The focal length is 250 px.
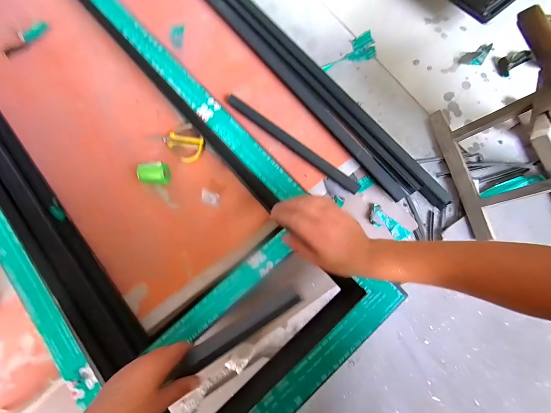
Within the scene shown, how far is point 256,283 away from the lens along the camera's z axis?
0.484 metres

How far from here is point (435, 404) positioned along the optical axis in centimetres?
48.3

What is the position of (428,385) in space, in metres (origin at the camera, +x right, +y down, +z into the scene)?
(0.295, 0.345, 0.491)

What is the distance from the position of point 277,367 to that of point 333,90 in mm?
627

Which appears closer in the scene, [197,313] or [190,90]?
[197,313]

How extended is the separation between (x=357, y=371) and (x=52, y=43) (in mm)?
1156

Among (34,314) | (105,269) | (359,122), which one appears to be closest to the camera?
(34,314)

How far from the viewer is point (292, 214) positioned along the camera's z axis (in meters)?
0.334

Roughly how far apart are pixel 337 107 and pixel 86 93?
0.675 meters

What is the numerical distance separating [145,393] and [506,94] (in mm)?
972

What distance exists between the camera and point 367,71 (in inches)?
26.73

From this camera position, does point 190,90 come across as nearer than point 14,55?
Yes

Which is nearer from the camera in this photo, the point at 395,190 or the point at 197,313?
the point at 197,313

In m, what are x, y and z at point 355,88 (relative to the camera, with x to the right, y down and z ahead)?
(0.212, -0.313, 0.673)

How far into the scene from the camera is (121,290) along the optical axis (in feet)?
1.756

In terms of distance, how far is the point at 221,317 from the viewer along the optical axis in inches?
18.45

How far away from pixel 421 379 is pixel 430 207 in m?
0.354

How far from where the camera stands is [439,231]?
570 millimetres

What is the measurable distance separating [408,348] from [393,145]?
43.5 centimetres

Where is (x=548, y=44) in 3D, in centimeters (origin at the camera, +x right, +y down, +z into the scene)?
(39.9, -23.6, 37.1)

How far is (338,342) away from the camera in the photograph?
387mm

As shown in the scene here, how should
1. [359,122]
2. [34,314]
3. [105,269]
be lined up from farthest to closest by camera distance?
[359,122] > [105,269] > [34,314]

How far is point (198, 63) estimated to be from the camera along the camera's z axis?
68.8 cm
